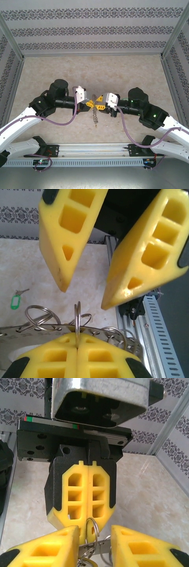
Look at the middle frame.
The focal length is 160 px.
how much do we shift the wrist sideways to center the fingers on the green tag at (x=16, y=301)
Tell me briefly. 17.7 cm to the left or so.
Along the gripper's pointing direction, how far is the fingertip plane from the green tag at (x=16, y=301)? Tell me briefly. Approximately 31.0 cm.
